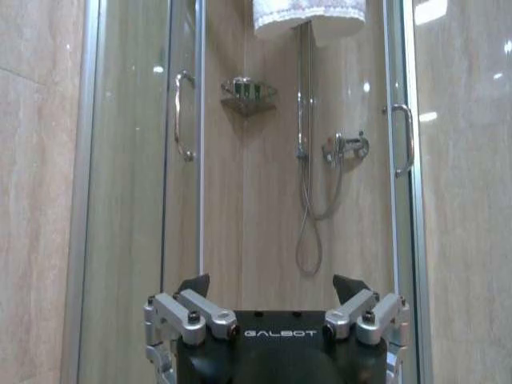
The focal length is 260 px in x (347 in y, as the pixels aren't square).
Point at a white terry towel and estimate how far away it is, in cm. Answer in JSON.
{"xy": [337, 19], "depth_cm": 48.8}
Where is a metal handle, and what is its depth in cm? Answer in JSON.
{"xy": [187, 154], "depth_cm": 57.4}
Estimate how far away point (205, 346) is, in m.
0.123
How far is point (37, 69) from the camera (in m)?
0.697
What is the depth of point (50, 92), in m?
0.719
